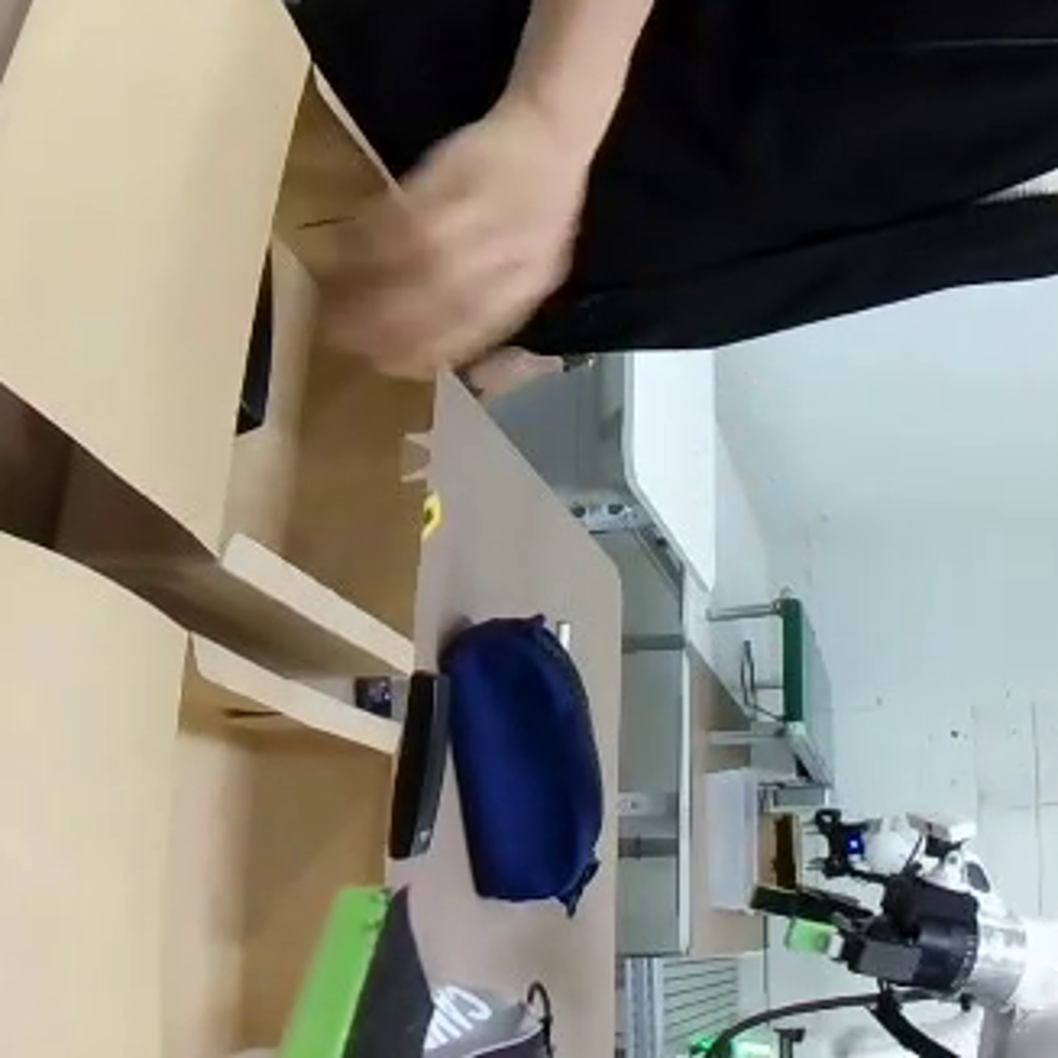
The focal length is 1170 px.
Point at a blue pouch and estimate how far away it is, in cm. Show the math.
Position in the image: (532, 787)
Endpoints: (502, 618), (549, 898)
Apparent size = sqrt((549 - 502)^2 + (898 - 618)^2) = 284 px
Physical size: about 22.0 cm
Distance = focal length * physical size / apparent size = 1170 * 22.0 / 284 = 90.6 cm
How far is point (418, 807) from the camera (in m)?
0.698
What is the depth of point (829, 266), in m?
0.793
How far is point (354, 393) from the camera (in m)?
0.636
